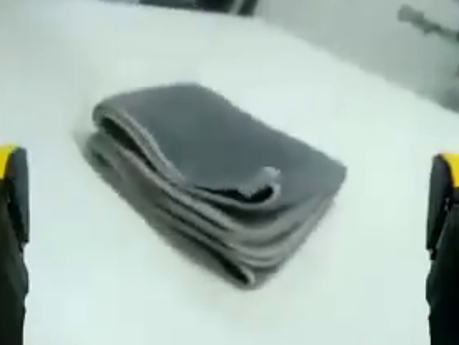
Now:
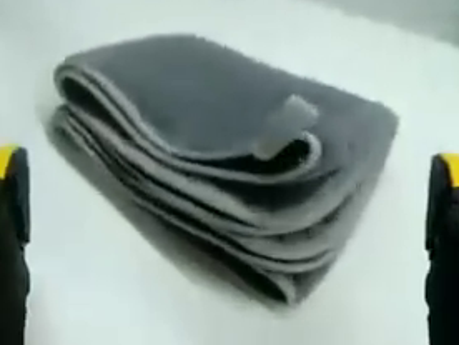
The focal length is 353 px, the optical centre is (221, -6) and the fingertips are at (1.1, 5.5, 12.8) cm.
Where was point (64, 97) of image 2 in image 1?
[99, 129]
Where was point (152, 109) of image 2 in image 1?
[173, 148]
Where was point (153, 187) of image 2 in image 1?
[168, 201]
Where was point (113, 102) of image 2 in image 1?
[142, 140]
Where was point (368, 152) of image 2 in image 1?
[317, 193]
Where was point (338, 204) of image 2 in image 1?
[289, 227]
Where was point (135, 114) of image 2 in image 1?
[158, 150]
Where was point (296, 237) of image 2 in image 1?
[258, 244]
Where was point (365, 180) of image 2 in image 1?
[311, 213]
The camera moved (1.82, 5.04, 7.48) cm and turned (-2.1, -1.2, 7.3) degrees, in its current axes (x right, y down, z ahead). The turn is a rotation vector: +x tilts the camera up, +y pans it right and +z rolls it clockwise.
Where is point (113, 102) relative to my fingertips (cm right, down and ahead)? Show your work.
Match in image 1: (142, 140)
Lens distortion: large, but it mostly cancels out here
Corrected for the turn = (142, 140) rotated by (2.1, 1.2, -7.3) degrees = (169, 133)
Disparity in x = 169 − 113 = 56 px
Pixels from centre = 169 − 221 = -52 px
Depth = (focal length × move right − pixels from centre × move ahead) ÷ disparity = (353 × 1.82 − (-52) × 7.48) ÷ 56 = (642.46 − (-388.96)) ÷ 56 = 1031.42 ÷ 56 = 18.4 cm
Right of the camera ≈ -6.0 cm
Down from the camera ≈ 6.0 cm
From the fingertips = (right, down, depth) − fingertips = (-6.0, 6.0, 18.4) − (1.1, 5.5, 12.8) = (-7.1, 0.5, 5.6) cm
Is that point where the fingertips would close? no
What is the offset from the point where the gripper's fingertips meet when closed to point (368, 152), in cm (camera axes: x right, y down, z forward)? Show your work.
Match in image 1: (317, 193)
Lens distortion: too large to triangulate
Estimated depth ≈ 16.8 cm
Right of the camera ≈ 8.1 cm
Down from the camera ≈ 8.6 cm
From the fingertips = (right, down, depth) − fingertips = (8.1, 8.6, 16.8) − (1.1, 5.5, 12.8) = (7.0, 3.1, 4.0) cm
Is that point where the fingertips would close? no
